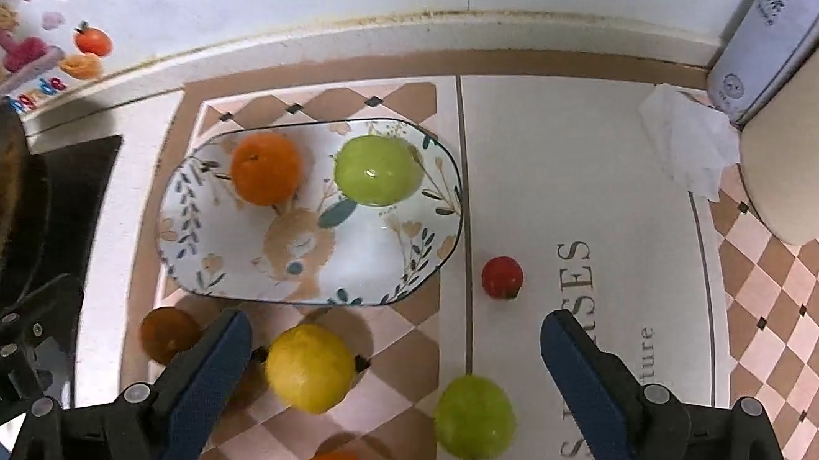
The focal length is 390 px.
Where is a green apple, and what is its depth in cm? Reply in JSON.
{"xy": [377, 171], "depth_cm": 27.3}
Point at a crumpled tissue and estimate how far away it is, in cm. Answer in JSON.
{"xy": [690, 139], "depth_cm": 29.3}
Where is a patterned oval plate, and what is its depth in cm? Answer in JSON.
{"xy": [187, 233], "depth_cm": 32.2}
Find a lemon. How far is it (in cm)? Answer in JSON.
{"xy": [310, 367], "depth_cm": 22.4}
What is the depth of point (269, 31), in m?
0.363
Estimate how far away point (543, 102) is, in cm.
34.1
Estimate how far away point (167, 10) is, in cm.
31.5
